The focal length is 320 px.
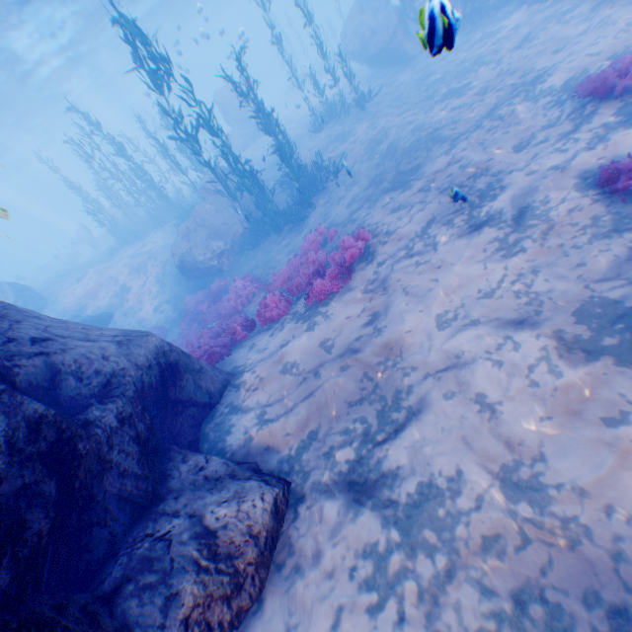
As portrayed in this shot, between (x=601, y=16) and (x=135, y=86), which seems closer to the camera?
(x=601, y=16)

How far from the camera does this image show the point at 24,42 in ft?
68.4

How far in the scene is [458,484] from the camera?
362cm

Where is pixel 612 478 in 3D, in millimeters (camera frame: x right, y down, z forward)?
(2839, 1554, 3023)

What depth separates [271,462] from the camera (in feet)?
15.8

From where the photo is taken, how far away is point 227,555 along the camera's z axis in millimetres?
3432

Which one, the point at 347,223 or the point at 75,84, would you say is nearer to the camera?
the point at 347,223

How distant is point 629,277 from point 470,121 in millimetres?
7598

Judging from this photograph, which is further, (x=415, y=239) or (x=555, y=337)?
(x=415, y=239)

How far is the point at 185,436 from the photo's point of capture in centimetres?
544

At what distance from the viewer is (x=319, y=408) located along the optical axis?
5.24 meters

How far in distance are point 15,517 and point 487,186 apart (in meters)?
8.95

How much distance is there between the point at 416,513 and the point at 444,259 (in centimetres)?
443

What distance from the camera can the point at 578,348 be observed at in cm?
392

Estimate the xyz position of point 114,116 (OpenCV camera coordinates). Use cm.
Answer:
(-4453, -4410, 6969)

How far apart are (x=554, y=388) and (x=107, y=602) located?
5.27m

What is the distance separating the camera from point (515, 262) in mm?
5254

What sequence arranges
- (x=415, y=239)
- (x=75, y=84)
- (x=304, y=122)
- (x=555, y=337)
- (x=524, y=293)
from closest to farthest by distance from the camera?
1. (x=555, y=337)
2. (x=524, y=293)
3. (x=415, y=239)
4. (x=304, y=122)
5. (x=75, y=84)

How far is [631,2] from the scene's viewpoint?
365 inches

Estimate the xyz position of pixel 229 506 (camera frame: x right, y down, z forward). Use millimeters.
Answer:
(-1030, 2266, 3768)

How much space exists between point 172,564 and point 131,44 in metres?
14.3

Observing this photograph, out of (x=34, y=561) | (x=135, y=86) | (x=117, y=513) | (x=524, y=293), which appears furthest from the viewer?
(x=135, y=86)

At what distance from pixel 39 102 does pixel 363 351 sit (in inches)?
1771
